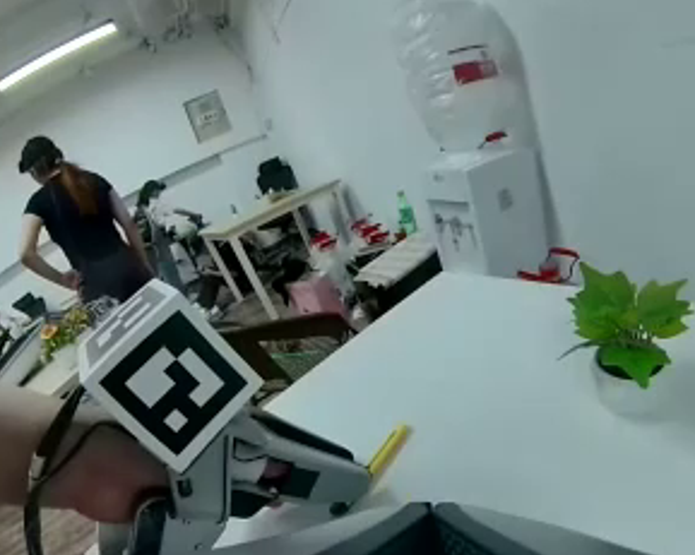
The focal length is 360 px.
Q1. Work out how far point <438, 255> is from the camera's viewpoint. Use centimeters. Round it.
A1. 143 cm

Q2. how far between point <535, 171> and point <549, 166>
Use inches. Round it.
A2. 2 in

